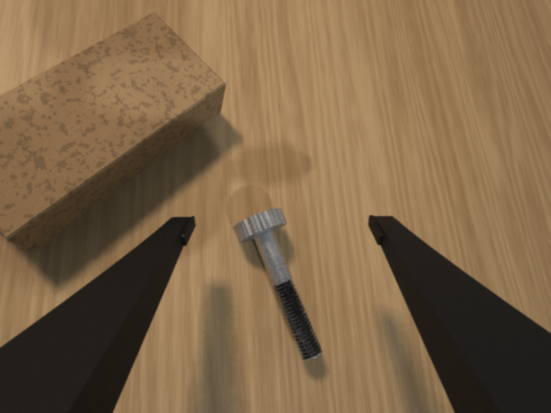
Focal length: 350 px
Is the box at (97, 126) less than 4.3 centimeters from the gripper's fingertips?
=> no
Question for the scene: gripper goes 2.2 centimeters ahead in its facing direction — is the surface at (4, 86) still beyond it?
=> yes
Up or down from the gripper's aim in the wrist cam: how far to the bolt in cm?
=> 3.2 centimeters down
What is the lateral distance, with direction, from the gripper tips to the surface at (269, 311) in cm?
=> 0.5 centimeters to the left
